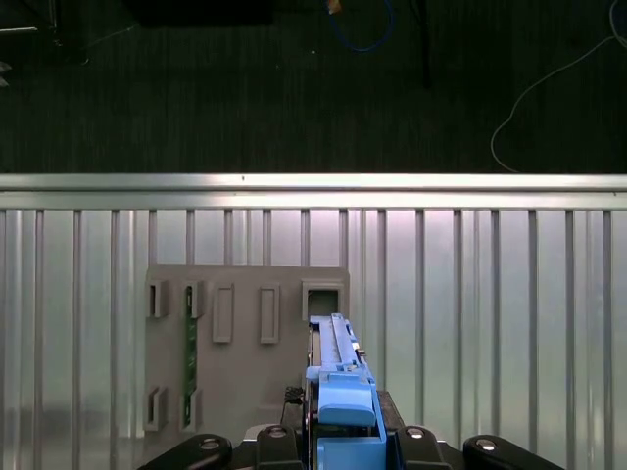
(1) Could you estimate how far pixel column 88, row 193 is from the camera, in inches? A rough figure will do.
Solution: 16 inches
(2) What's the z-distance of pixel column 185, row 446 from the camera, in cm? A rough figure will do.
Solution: 10 centimeters
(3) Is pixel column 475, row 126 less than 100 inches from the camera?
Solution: Yes
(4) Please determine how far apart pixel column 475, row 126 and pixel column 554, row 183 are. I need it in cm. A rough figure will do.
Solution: 93 centimeters
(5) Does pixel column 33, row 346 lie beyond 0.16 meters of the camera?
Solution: Yes
